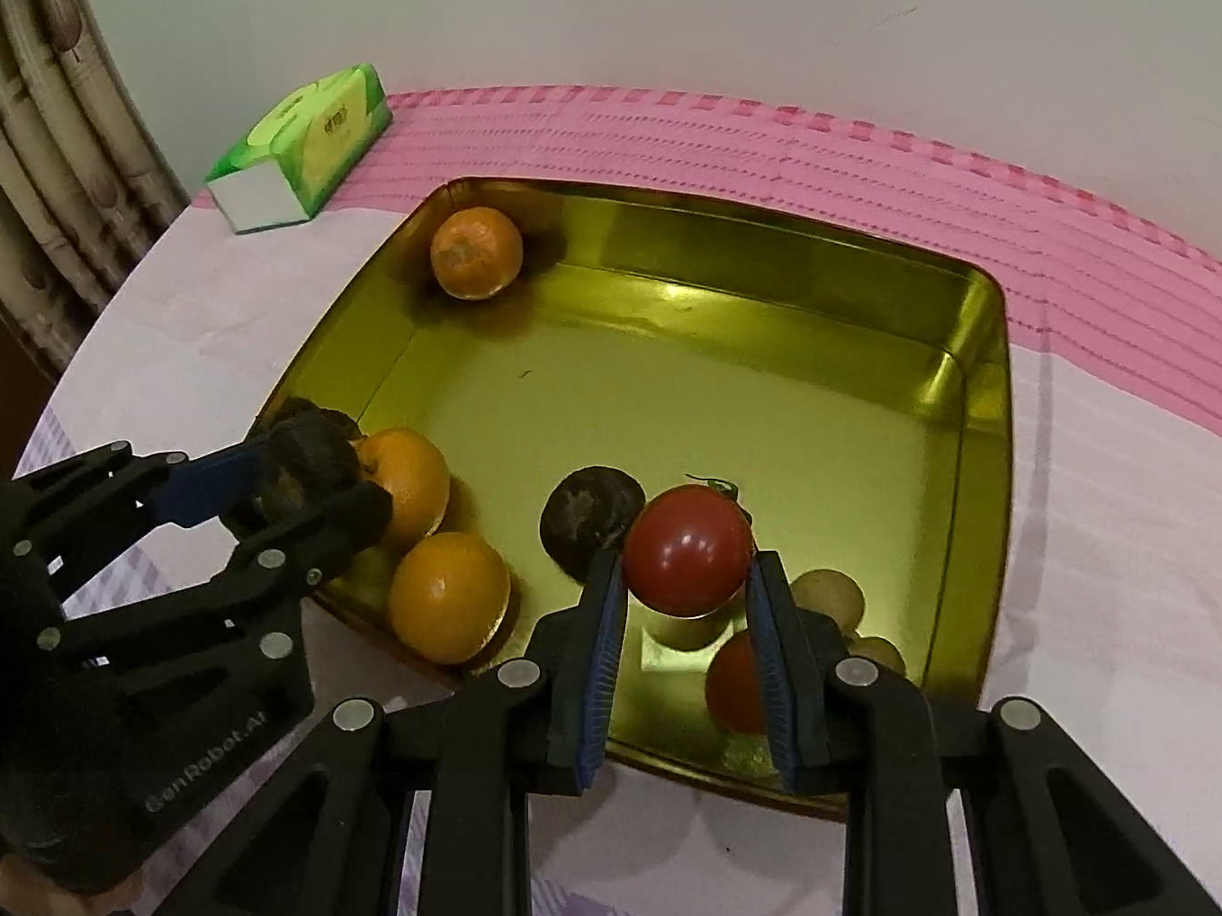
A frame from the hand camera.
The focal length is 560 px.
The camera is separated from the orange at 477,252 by 8.5 inches.
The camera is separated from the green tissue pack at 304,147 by 10.9 inches.
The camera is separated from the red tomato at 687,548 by 4.3 inches.
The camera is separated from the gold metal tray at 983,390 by 6.6 inches.
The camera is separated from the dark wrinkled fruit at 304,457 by 5.1 inches.
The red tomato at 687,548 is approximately 1.0 inches in width.
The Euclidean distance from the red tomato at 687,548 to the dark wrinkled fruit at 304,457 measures 4.3 inches.
